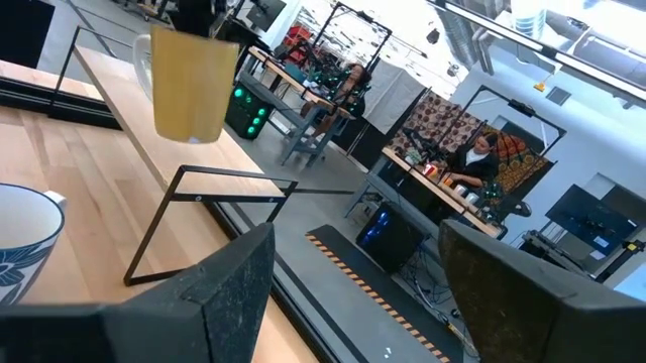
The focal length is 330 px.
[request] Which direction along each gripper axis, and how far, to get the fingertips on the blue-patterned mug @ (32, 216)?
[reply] 0.270 meters left; 0.078 meters down; 0.165 meters forward
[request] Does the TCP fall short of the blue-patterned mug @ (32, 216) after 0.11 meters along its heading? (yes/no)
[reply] yes
